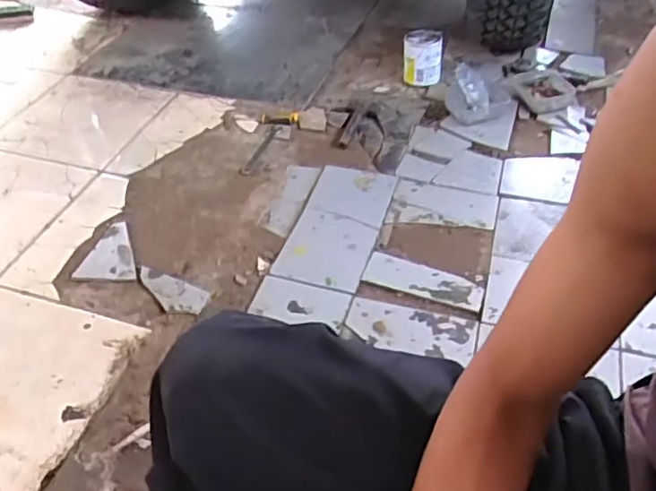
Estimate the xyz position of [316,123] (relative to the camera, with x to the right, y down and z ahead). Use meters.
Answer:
(-0.031, -0.340, 1.665)

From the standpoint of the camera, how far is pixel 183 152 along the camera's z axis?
160.7 centimetres

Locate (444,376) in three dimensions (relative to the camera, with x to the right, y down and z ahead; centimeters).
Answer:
(10.1, 11.3, 51.7)

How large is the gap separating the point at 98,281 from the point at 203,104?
70.0 centimetres

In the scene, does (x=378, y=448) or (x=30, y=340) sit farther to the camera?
(x=30, y=340)

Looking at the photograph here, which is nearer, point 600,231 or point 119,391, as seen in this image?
point 600,231

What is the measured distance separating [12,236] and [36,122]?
56.8 centimetres

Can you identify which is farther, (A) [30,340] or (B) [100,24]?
(B) [100,24]

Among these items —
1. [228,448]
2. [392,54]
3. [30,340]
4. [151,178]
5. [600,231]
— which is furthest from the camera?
[392,54]

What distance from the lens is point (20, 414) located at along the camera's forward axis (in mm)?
1046

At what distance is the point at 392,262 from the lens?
4.145ft

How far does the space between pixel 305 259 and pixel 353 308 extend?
155mm

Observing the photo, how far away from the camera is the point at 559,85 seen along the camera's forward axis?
5.628ft

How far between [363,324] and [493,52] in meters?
1.108

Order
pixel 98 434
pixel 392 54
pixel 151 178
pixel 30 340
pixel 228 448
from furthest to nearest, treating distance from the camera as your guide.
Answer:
pixel 392 54 > pixel 151 178 > pixel 30 340 > pixel 98 434 > pixel 228 448

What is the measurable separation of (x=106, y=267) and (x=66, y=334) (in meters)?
0.171

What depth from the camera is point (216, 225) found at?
4.489ft

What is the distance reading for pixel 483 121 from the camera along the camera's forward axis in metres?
1.606

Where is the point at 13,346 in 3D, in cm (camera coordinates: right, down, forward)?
(-61.0, 19.6, 116.2)

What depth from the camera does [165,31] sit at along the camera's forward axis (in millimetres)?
2107

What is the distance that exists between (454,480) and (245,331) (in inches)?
7.65

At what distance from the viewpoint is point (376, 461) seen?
1.531ft

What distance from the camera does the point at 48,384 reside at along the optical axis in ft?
3.582
